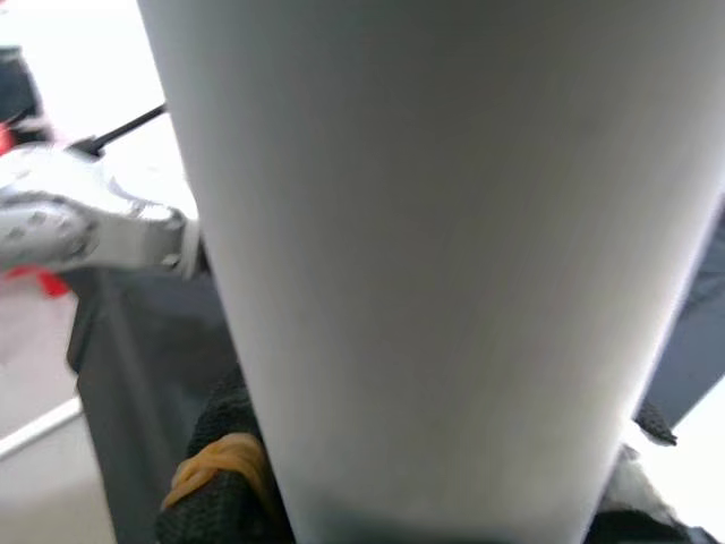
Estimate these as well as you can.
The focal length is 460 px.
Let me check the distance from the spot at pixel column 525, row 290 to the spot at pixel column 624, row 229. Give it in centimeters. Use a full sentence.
A straight line from the spot at pixel column 525, row 290 to the spot at pixel column 624, row 229 would be 1.0 cm long.
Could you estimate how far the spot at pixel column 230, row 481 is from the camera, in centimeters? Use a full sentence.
Measured from the camera, the spot at pixel column 230, row 481 is 6.1 cm away.
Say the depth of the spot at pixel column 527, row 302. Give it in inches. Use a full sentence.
In this image, the depth of the spot at pixel column 527, row 302 is roughly 1.7 in.
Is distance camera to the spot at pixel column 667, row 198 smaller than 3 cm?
no
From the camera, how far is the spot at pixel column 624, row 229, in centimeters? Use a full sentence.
Seen from the camera, the spot at pixel column 624, row 229 lies at a depth of 4.1 cm.
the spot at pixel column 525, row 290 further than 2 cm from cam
yes
